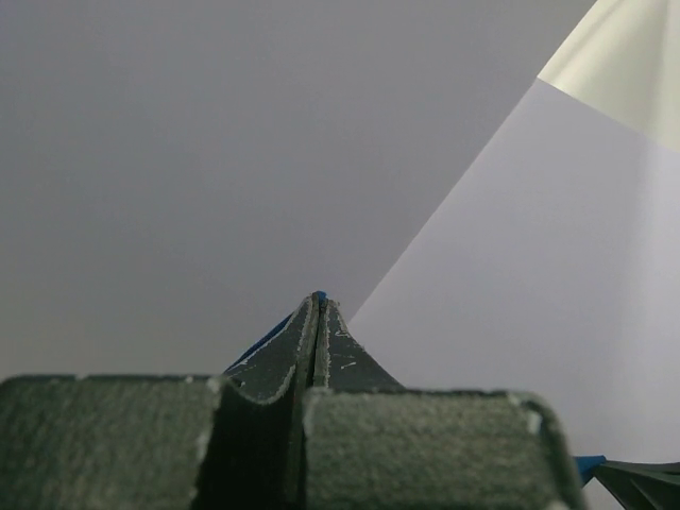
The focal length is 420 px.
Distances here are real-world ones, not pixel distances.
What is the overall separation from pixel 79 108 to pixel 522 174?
766 mm

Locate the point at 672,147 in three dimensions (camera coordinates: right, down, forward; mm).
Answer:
(597, -198, 736)

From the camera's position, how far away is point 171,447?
0.100 feet

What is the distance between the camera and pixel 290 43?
502mm

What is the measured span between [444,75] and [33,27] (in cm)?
56.3

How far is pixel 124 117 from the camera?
452mm

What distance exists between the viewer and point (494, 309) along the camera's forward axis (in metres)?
0.848

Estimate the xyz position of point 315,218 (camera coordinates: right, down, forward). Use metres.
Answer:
(-0.042, -0.070, 0.740)

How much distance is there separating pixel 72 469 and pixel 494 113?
0.932 m

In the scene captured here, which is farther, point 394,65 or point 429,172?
point 429,172

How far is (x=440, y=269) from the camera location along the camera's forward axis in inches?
36.79

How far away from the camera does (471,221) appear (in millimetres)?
900

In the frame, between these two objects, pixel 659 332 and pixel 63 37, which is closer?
pixel 63 37

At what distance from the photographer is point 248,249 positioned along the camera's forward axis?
0.695 meters

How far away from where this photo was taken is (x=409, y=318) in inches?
38.26

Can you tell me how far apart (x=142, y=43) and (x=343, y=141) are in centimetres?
32.2

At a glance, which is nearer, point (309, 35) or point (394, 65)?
point (309, 35)

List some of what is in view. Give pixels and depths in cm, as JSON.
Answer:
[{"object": "plain wall", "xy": [213, 159], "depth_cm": 54.7}]
